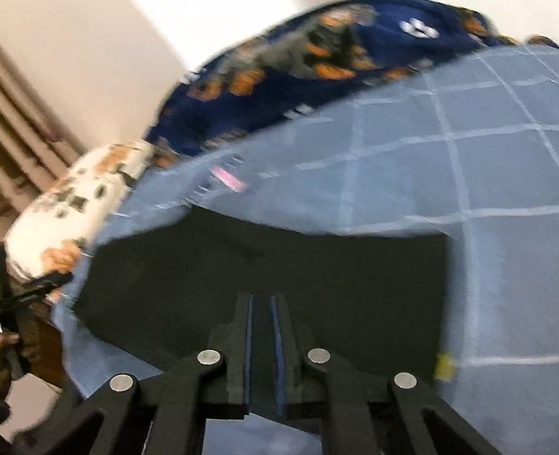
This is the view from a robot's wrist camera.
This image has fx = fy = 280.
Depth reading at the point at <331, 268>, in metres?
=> About 0.245 metres.
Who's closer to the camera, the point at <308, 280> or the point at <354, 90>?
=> The point at <308, 280>.
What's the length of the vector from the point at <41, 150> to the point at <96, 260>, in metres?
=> About 0.840 metres.
